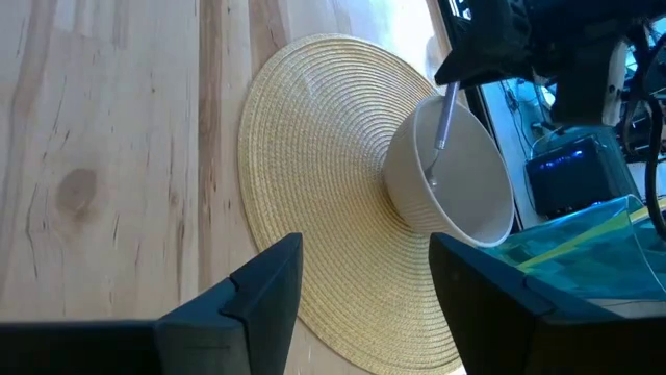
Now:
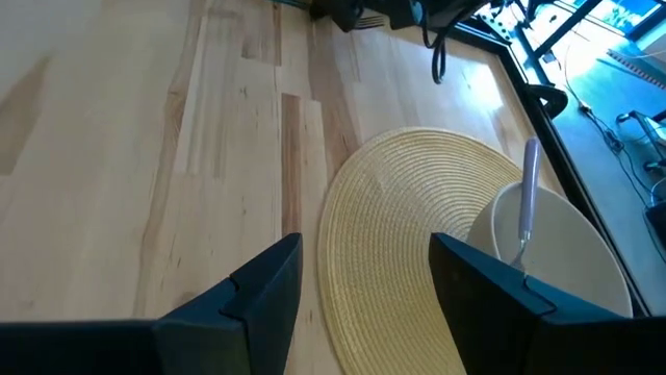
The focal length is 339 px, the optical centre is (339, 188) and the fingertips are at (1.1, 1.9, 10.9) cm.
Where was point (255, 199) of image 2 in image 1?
[166, 78]
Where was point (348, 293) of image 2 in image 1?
[269, 186]
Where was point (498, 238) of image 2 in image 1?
[419, 148]
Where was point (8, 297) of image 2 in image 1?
out of view
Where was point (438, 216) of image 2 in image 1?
[362, 125]
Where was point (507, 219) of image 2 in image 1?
[426, 127]
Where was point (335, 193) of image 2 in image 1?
[260, 86]
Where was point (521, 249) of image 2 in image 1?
[435, 158]
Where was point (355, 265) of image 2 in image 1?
[278, 160]
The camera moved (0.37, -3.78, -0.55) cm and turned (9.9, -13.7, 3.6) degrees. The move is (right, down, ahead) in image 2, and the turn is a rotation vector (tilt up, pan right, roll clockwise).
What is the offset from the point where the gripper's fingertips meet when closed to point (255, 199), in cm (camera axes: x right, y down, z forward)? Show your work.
In image 1: (166, 78)
Lens distortion: small
Corrected for the turn = (166, 78) rotated by (-9.9, 13.7, -3.6) degrees = (259, 154)
Parallax in y = 154 - 199 = -45 px
Pixels from centre = 154 - 188 = -34 px
Depth = (focal length × move down - pixels from centre × move ahead) / parallax = (339 × (-3.78) - (-34) × (-0.55)) / (-45) = (-1281.42 - 18.7) / (-45) = -1300.12 / (-45) = 28.9 cm
Right of the camera = (x - centre x) × depth / focal length = (255 - 339) × 28.9 / 339 = -7.2 cm
Down from the camera = (y - centre y) × depth / focal length = (199 - 188) × 28.9 / 339 = 0.9 cm
From the fingertips = (right, down, depth) - fingertips = (-7.2, 0.9, 28.9) - (1.1, 1.9, 10.9) = (-8.3, -1.0, 18.0) cm
Would the fingertips close on that exact spot? no
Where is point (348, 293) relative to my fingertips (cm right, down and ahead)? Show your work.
In image 1: (269, 186)
Lens distortion: small
Corrected for the turn = (269, 186) rotated by (-9.9, 13.7, -3.6) degrees = (353, 247)
Parallax in y = 247 - 293 = -46 px
Pixels from centre = 247 - 188 = 59 px
Depth = (focal length × move down - pixels from centre × move ahead) / parallax = (339 × (-3.78) - 59 × (-0.55)) / (-46) = (-1281.42 - (-32.45)) / (-46) = -1248.97 / (-46) = 27.2 cm
Right of the camera = (x - centre x) × depth / focal length = (348 - 339) × 27.2 / 339 = 0.7 cm
Down from the camera = (y - centre y) × depth / focal length = (293 - 188) × 27.2 / 339 = 8.4 cm
From the fingertips = (right, down, depth) - fingertips = (0.7, 8.4, 27.2) - (1.1, 1.9, 10.9) = (-0.4, 6.5, 16.3) cm
Would the fingertips close on that exact spot? no
